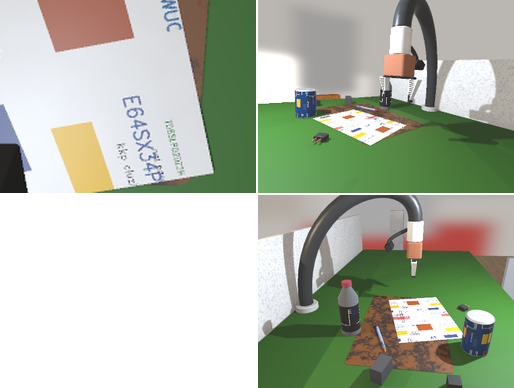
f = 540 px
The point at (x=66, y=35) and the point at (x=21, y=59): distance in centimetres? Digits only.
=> 2.5
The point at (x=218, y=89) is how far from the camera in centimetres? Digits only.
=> 25.7
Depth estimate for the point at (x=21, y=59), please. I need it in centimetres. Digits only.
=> 25.3
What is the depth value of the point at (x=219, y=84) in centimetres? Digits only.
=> 25.6
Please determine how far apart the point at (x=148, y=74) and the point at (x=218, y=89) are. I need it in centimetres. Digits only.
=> 3.5
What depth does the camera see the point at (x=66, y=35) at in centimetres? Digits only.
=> 24.4
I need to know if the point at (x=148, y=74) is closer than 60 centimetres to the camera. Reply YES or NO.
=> YES
